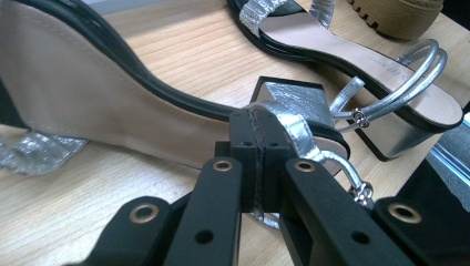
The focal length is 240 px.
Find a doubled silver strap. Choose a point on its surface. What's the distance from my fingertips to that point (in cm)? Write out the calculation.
Where the fingertips would meet: at (256, 137), depth ~ 11.2 cm
Doubled silver strap: at (41, 152), depth ~ 14.0 cm
Ahead = object depth - fingertip depth = 14.0 - 11.2 = 2.8 cm
Right of the fingertips ~ -12.3 cm
Down from the fingertips ~ 0.9 cm
Distance = sqrt(ahead**2 + right**2 + down**2) = sqrt(2.8**2 + (-12.3)**2 + 0.9**2) = 12.6 cm
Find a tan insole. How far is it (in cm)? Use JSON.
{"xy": [296, 30], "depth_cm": 25.4}
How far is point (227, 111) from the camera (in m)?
0.12
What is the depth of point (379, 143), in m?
0.20
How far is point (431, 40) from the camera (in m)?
0.18
